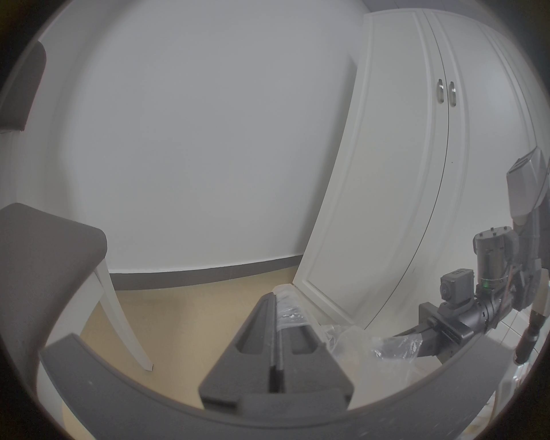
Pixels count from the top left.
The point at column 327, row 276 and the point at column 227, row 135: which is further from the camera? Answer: point at column 327, row 276
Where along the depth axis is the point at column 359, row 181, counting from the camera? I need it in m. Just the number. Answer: 0.480
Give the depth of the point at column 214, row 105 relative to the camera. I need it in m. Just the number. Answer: 0.404
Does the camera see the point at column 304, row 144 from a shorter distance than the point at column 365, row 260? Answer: No.
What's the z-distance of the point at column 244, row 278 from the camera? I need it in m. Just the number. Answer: 0.786
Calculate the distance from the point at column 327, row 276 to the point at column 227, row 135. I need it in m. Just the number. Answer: 0.670
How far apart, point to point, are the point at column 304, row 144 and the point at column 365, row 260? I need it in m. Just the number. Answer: 0.598
